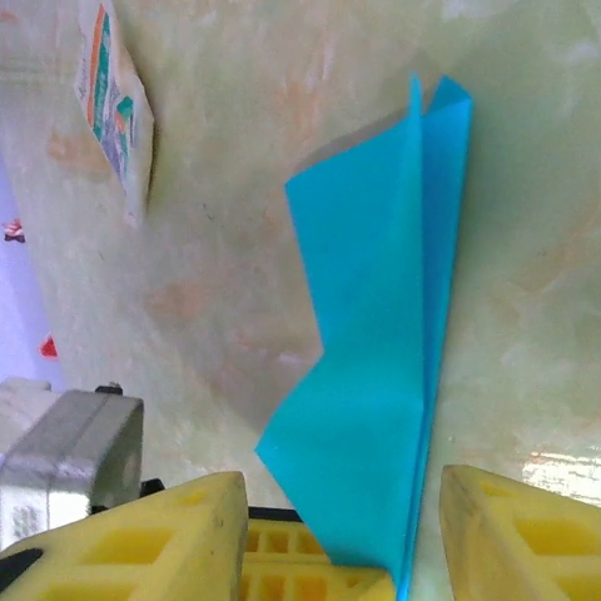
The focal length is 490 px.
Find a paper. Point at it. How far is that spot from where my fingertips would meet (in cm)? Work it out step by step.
Where the fingertips would meet: pixel (343, 492), depth ≈ 9.3 cm
Paper: pixel (343, 445), depth ≈ 14.8 cm
Ahead = object depth − fingertip depth = 14.8 − 9.3 = 5.5 cm
Right of the fingertips ≈ 0.1 cm
Down from the fingertips ≈ 0.7 cm
Distance = √(ahead² + right² + down²) = √(5.5² + 0.1² + 0.7²) = 5.5 cm
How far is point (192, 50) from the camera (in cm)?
21.9
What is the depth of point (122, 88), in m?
0.24
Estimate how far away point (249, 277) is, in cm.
22.2
